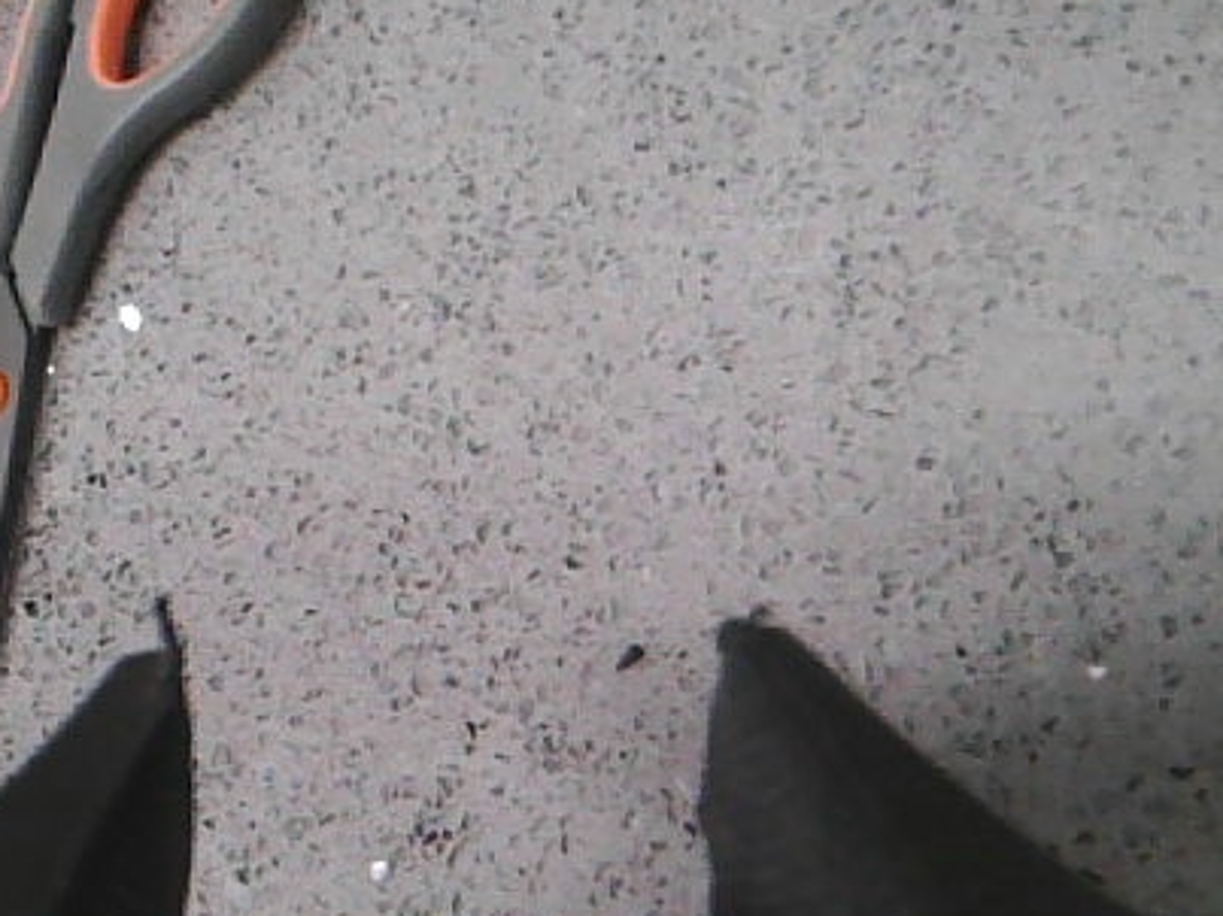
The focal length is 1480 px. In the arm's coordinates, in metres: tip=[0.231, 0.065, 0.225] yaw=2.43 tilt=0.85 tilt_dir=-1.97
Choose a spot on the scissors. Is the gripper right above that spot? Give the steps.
Scissors: pixel (37, 165)
Going straight down, the gripper lands at: (727, 871)
Gap right in the image: about -0.116 m
Gap up in the image: about 0.134 m
Image right, in the arm's axes = (cos(yaw), sin(yaw)) = (cos(2.43), sin(2.43)) = (-0.757, 0.653)
Image up, in the arm's axes = (-sin(yaw), cos(yaw)) = (-0.653, -0.757)
Move = gap right * image right + gap up * image up = -0.116 * (-0.757, 0.653) + 0.134 * (-0.653, -0.757) = (0.000, -0.177) m
New position = tip + move = (0.231, 0.065) + (0.000, -0.177) = (0.231, -0.112) m
Distance to move = sqrt(0.000^2 + (-0.177)^2) = 0.177 m
Lined up (within 0.02 m)? 0.177 >= 0.02, so no
